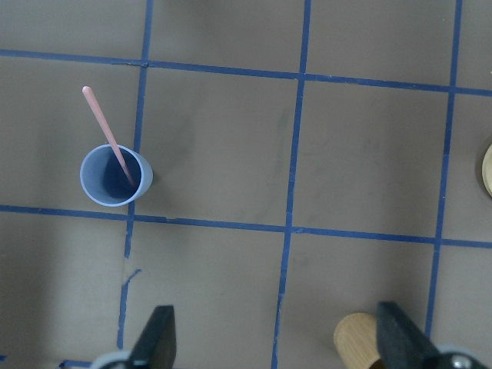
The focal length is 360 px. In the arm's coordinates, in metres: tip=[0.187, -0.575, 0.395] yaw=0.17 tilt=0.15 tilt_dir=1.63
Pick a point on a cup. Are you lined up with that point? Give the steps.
Cup: at (104, 182)
Going straight down, the gripper lands at: (253, 230)
Error right in the picture ≈ -0.209 m
Error up in the picture ≈ 0.078 m
Picture right, in the arm's axes = (cos(yaw), sin(yaw)) = (cos(0.17), sin(0.17)) = (0.986, 0.169)
Picture up, in the arm's axes = (-sin(yaw), cos(yaw)) = (-0.169, 0.986)
Move = error right · picture right + error up · picture up = -0.209 · (0.986, 0.169) + 0.078 · (-0.169, 0.986) = (-0.219, 0.042) m
New position = tip + move = (0.187, -0.575) + (-0.219, 0.042) = (-0.032, -0.533) m
Length of the move = √((-0.219)² + 0.042²) = 0.223 m
Lined up (within 0.02 m)? 0.223 ≥ 0.02, so no
